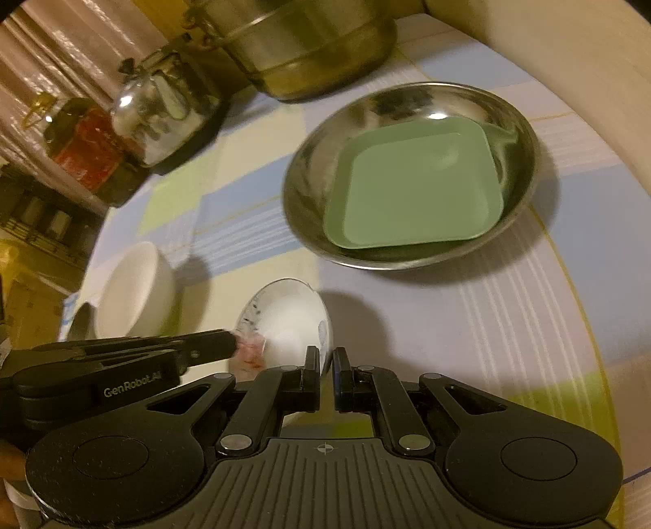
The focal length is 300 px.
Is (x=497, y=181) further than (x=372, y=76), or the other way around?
(x=372, y=76)

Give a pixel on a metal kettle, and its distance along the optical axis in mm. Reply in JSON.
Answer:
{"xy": [167, 101], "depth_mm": 378}

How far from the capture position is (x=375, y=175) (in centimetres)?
25.7

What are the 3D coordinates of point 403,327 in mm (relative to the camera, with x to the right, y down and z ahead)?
(50, 29, 190)

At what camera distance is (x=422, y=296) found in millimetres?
193

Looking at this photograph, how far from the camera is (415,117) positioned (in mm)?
251

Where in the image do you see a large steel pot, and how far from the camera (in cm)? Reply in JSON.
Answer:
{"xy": [309, 44], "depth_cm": 29.9}

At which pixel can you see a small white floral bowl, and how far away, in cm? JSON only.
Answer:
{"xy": [287, 321], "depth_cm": 18.4}

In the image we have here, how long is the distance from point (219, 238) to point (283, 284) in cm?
17.9

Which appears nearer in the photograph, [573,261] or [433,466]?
[433,466]

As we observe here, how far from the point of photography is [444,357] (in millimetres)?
169

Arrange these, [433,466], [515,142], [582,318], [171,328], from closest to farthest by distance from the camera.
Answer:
1. [433,466]
2. [582,318]
3. [515,142]
4. [171,328]

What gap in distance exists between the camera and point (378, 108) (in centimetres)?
26.1

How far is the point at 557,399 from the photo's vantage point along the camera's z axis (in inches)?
4.94

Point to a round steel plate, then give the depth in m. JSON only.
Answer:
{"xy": [309, 227], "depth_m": 0.233}

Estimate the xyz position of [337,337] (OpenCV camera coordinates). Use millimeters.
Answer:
(9, 38, 208)

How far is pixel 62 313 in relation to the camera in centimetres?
125.6

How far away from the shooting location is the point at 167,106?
388 millimetres

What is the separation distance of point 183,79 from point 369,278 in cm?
49.6

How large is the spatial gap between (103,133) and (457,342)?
70.9 cm

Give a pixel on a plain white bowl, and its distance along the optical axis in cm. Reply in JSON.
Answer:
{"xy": [134, 289], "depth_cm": 32.1}

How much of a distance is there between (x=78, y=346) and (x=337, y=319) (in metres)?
0.179

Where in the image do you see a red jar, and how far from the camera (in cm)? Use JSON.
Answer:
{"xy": [85, 142], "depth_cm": 42.8}
